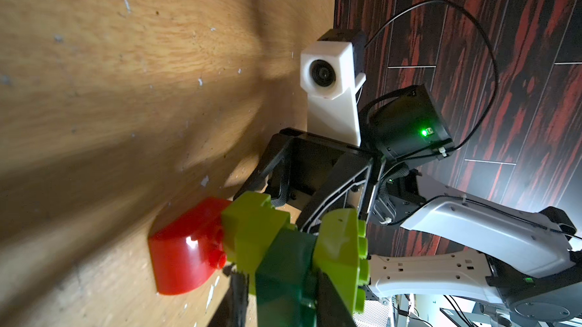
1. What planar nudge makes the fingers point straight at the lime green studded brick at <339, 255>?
3.0 cm to the right; 0.2 cm up
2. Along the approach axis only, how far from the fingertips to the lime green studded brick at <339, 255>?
roughly 1.2 cm
